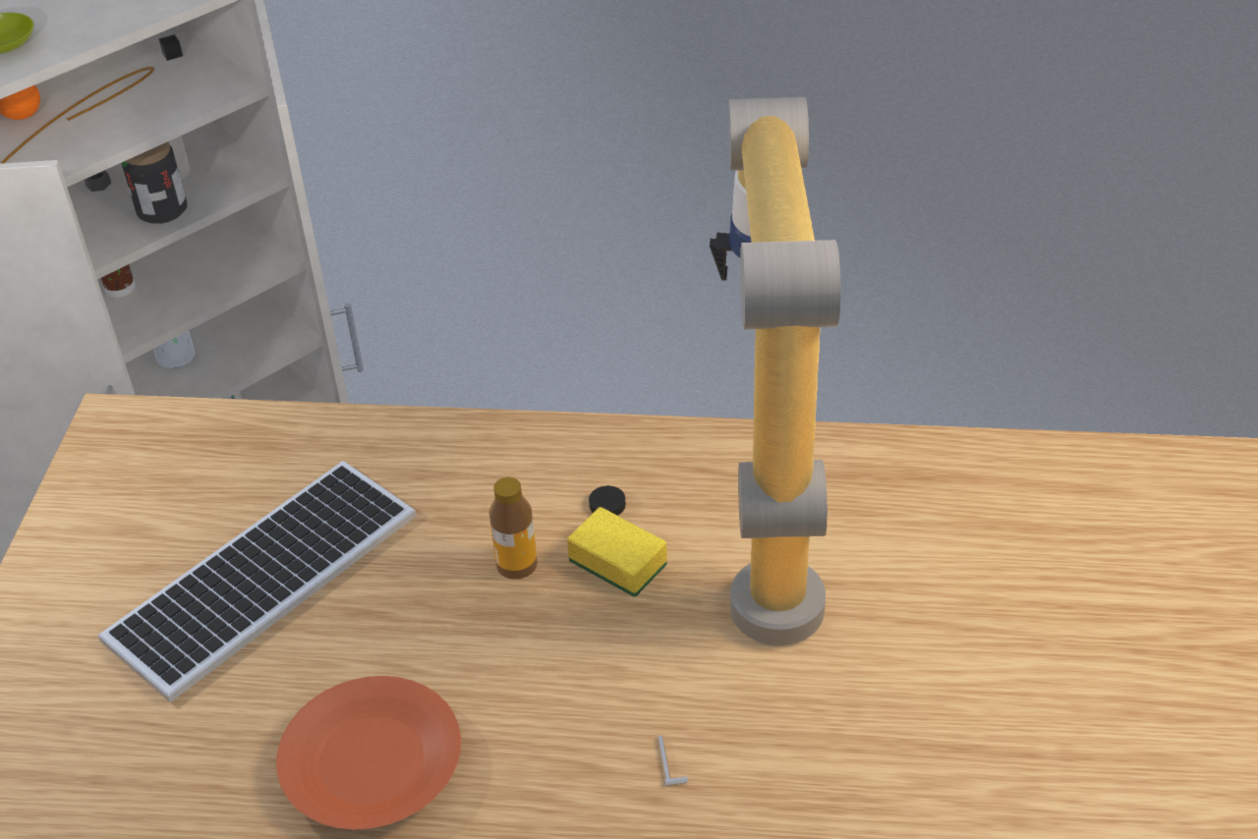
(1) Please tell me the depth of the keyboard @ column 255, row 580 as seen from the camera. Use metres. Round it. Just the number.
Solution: 1.9
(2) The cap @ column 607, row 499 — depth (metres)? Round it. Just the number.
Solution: 1.9
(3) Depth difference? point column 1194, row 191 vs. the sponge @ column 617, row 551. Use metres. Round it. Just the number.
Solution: 1.9
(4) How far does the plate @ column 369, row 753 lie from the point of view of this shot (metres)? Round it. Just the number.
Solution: 1.7
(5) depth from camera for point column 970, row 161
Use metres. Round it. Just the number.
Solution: 3.8
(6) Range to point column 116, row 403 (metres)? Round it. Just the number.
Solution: 2.1
